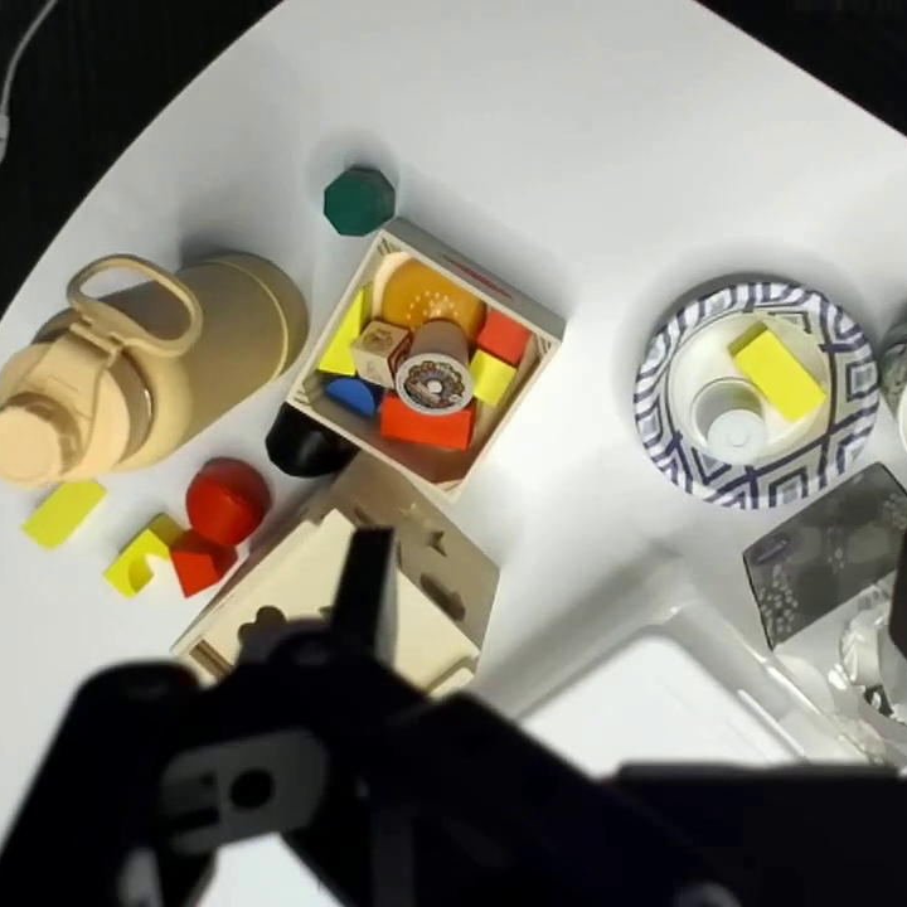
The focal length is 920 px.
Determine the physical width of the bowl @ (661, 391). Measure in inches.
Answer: About 6.0 in.
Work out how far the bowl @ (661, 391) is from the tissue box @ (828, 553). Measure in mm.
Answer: I'd say 148 mm.
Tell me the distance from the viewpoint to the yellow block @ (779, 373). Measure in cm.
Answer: About 58.0 cm from the camera.
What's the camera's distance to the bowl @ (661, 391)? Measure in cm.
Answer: Depth: 61.0 cm.
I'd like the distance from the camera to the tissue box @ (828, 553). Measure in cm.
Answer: 59.3 cm from the camera.
